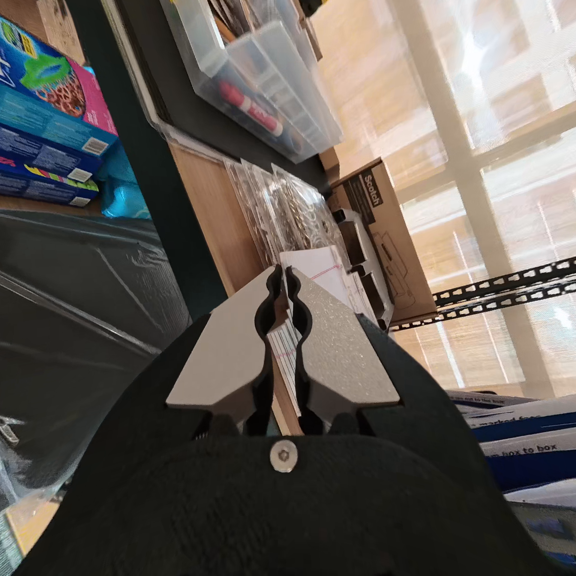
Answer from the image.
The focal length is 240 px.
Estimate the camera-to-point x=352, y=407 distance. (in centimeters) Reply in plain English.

The depth is 6.4 centimetres.

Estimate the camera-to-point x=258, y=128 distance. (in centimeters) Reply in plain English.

The depth is 32.7 centimetres.

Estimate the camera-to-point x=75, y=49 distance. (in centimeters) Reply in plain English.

The depth is 62.5 centimetres.

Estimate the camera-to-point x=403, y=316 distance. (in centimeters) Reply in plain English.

The depth is 61.4 centimetres.

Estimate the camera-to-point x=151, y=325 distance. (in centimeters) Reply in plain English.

The depth is 63.1 centimetres.

